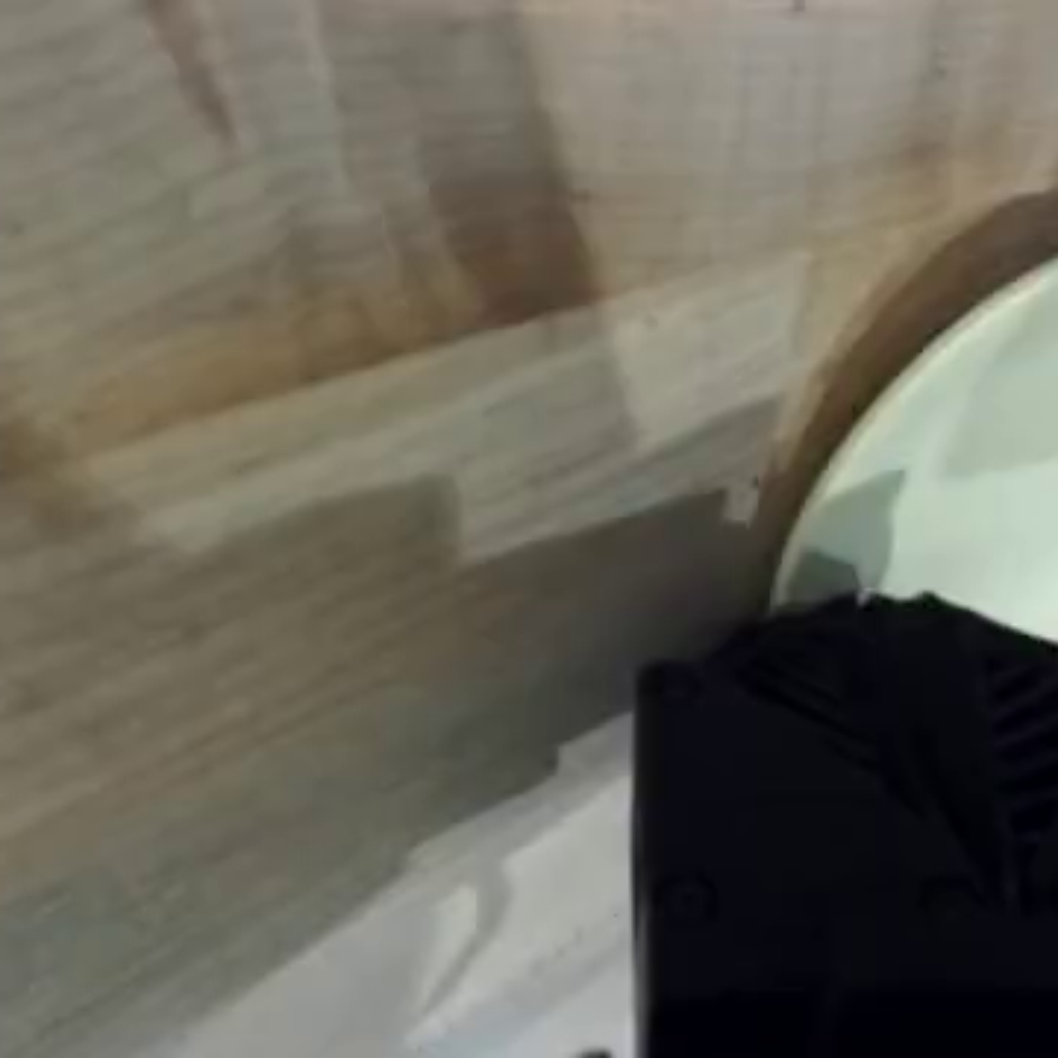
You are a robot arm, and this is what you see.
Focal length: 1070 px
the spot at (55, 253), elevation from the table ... 0.0 centimeters
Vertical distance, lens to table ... 9.8 centimeters
